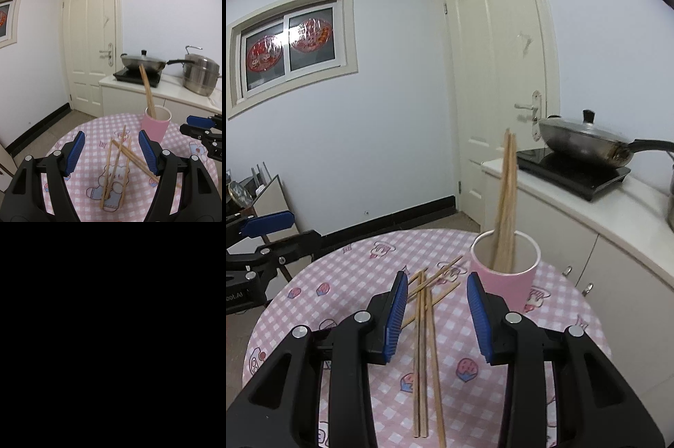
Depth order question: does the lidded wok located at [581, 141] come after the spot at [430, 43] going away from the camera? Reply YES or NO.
NO
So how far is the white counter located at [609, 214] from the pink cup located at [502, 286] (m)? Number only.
0.336
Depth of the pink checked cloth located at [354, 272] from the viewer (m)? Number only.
0.359
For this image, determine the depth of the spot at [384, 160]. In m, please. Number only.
1.503
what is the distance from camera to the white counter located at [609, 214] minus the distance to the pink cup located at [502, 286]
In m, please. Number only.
0.152
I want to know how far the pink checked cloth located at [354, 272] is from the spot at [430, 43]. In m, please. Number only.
1.678
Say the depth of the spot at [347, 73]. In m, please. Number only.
1.053
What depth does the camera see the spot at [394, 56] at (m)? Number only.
1.135
